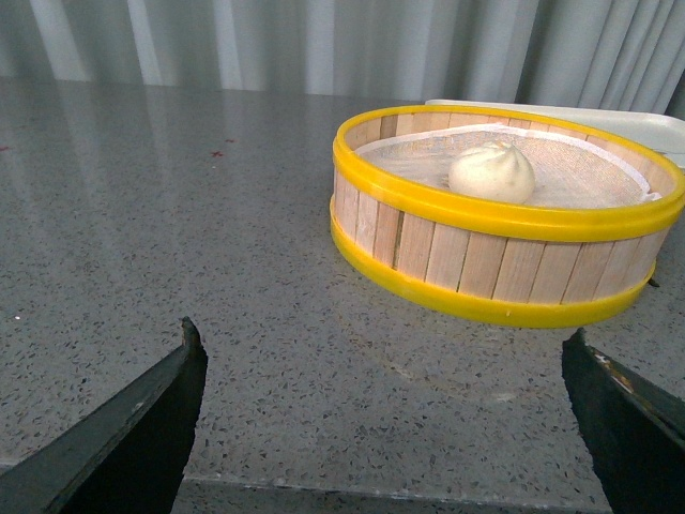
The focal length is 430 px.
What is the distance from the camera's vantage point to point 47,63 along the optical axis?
75.2 cm

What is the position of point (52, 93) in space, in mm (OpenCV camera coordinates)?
(-458, -269, 670)

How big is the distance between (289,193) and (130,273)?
153 mm

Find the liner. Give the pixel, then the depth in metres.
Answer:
[599, 177], 0.330 metres

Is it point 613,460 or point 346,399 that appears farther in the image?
point 346,399

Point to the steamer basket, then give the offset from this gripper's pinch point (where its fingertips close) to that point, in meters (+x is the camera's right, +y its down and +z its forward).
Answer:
[482, 258], offset (0.061, -0.024, 0.110)

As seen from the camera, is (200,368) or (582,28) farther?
(582,28)

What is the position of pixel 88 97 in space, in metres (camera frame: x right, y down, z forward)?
(-0.396, -0.258, 0.659)

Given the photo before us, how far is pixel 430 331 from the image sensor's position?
0.221 m

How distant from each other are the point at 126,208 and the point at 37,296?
4.42 inches

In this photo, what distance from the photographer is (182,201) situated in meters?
0.341

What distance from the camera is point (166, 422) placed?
79mm

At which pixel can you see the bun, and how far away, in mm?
(492, 175), 274 mm

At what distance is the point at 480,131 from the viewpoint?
1.259 ft

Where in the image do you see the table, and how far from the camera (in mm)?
[162, 214], 321 mm

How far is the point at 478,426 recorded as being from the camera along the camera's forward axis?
0.172 m

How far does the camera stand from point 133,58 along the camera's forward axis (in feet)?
2.423

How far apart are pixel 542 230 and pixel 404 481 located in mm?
125

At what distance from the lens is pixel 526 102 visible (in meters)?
0.744

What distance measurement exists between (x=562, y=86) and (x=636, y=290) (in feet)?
1.938

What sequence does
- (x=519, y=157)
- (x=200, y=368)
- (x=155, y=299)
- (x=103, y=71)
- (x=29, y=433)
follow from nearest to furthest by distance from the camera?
1. (x=200, y=368)
2. (x=29, y=433)
3. (x=155, y=299)
4. (x=519, y=157)
5. (x=103, y=71)
